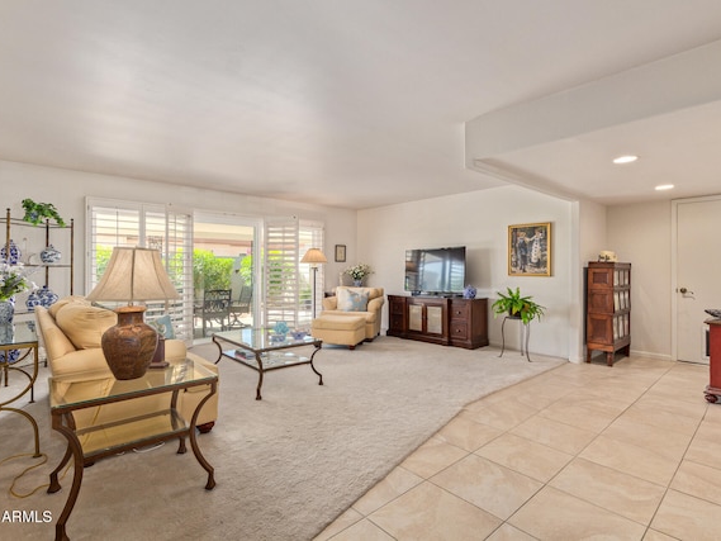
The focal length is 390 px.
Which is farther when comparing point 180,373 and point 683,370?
point 683,370

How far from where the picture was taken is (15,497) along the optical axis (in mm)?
2037

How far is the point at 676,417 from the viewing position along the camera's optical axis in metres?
3.10

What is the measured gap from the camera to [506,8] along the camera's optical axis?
5.79 feet

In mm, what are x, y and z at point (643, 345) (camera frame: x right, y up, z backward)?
(3873, -1024, -5261)

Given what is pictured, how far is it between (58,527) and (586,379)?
14.7ft

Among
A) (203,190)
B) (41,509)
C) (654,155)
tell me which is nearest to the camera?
(41,509)

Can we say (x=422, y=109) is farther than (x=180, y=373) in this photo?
Yes

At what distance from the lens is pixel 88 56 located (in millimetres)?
2204

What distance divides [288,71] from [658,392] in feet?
14.1

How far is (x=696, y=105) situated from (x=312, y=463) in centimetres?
300

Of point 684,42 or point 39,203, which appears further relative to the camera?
point 39,203

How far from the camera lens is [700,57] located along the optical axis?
2068mm

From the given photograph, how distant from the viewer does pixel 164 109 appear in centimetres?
292

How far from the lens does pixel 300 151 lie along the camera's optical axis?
3.97 m

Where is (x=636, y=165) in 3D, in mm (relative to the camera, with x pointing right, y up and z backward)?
(2421, 921, -3366)

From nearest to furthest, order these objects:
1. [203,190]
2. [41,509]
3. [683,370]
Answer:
[41,509] → [683,370] → [203,190]

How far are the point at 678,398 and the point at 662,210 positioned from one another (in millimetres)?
2670

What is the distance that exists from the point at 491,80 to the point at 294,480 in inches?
105

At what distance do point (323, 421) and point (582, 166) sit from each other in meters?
3.08

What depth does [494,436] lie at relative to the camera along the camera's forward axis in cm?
275

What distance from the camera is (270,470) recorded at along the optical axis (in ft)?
7.49

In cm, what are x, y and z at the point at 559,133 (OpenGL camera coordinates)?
(137, 94, -265)
